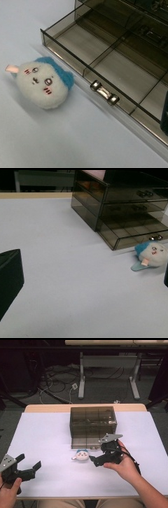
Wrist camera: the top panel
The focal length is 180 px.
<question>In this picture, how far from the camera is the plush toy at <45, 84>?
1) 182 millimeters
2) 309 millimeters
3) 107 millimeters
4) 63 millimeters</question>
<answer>1</answer>
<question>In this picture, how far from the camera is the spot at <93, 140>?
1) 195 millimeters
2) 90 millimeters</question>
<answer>1</answer>
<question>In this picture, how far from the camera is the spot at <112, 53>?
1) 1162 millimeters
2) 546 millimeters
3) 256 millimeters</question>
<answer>3</answer>
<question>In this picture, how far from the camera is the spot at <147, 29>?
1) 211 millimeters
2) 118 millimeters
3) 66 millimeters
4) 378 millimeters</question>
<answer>1</answer>
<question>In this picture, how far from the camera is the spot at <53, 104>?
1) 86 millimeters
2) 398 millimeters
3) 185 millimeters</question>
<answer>3</answer>
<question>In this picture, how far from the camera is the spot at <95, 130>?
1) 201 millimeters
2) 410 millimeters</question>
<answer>1</answer>
